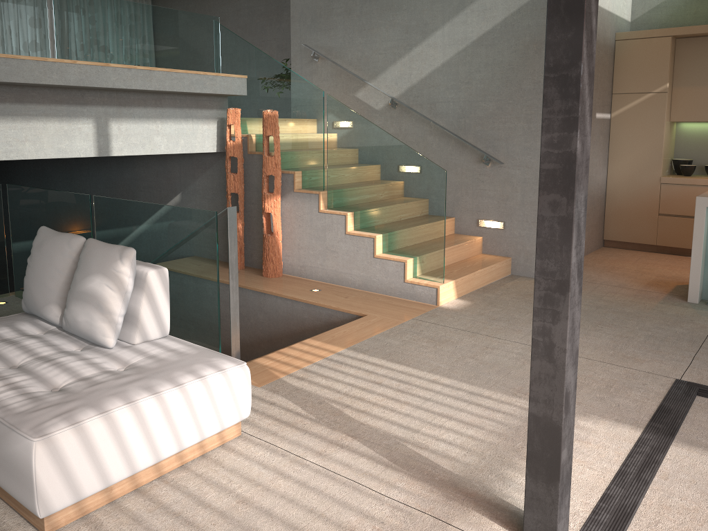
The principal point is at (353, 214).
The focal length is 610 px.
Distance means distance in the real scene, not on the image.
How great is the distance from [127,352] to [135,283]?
14.2 inches

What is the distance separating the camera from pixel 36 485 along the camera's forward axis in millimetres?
2101

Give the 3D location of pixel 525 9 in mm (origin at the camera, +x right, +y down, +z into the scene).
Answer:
(1618, -1930, 5754)

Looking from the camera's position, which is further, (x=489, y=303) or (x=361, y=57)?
(x=361, y=57)

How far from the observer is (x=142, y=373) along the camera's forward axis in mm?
2657

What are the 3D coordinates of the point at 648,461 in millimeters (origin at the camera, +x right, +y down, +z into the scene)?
(1302, 1092, 2697)

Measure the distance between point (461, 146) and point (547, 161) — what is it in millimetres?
4397

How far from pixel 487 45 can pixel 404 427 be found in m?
4.20

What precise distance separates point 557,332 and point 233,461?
155 centimetres

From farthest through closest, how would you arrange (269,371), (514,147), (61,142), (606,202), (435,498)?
(606,202), (514,147), (61,142), (269,371), (435,498)

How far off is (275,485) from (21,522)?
0.95 metres

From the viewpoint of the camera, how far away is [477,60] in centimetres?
611

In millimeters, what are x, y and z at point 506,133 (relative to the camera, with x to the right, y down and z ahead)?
(1499, -798, 6007)

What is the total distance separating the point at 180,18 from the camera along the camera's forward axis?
571 centimetres

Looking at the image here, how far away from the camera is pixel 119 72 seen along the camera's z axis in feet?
16.6

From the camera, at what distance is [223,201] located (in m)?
6.58

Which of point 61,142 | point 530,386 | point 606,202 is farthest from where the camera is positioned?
point 606,202

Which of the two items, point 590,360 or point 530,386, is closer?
point 530,386

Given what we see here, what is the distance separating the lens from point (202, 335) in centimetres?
371

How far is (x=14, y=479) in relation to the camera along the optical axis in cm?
219

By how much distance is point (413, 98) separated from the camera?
6618 millimetres

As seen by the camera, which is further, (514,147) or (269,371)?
(514,147)

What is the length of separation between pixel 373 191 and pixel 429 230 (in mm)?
654
